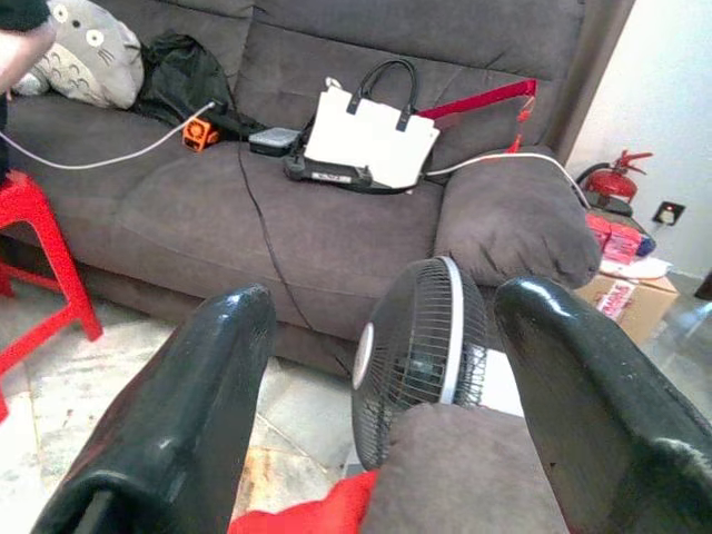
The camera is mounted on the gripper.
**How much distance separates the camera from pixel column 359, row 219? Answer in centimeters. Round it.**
91cm

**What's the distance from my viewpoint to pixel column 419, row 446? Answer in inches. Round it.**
15in

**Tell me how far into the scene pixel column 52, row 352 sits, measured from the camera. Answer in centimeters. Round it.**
105cm

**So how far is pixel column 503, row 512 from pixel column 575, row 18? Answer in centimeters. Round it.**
116cm

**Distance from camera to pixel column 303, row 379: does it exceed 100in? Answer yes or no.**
no

